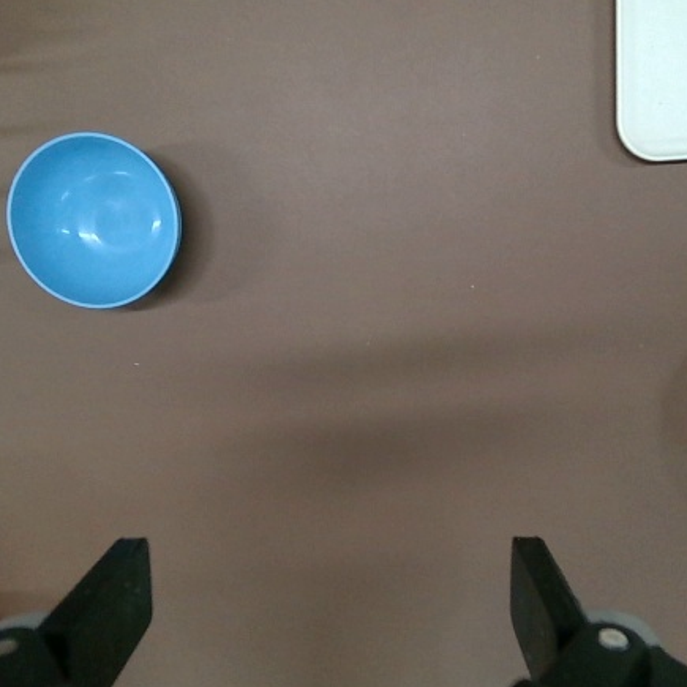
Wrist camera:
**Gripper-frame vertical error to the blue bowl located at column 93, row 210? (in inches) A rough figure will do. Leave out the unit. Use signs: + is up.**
5

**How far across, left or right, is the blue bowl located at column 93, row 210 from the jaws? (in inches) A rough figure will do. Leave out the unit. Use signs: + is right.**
-9

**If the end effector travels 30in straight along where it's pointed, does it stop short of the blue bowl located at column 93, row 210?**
no

